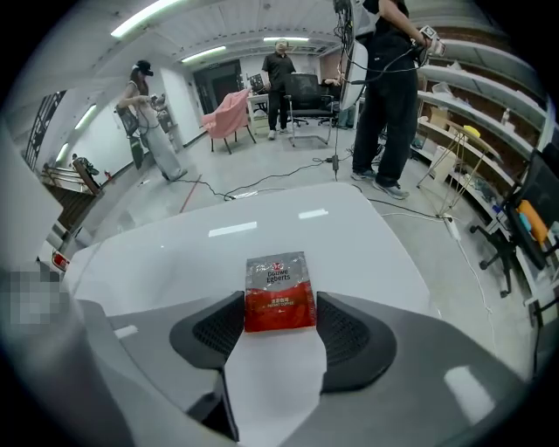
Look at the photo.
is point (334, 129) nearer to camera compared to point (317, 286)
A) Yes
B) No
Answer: B) No
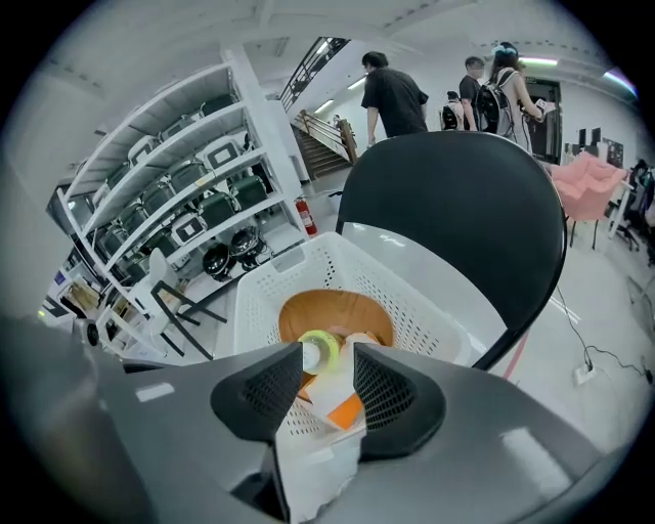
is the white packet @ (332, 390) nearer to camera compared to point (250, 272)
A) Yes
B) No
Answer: A) Yes
